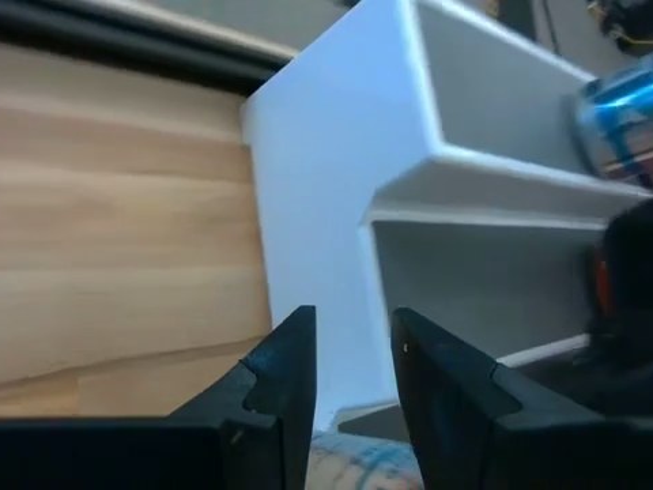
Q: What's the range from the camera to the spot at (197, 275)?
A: 20.6 cm
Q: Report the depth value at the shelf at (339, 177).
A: 18.3 cm
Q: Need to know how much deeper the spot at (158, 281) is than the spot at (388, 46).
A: 3.0 cm
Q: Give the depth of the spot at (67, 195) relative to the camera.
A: 18.0 cm
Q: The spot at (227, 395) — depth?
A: 6.3 cm
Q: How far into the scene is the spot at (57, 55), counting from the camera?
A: 19.0 cm
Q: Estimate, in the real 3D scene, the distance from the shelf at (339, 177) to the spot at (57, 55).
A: 13.6 cm
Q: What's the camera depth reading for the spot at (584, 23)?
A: 327.9 cm
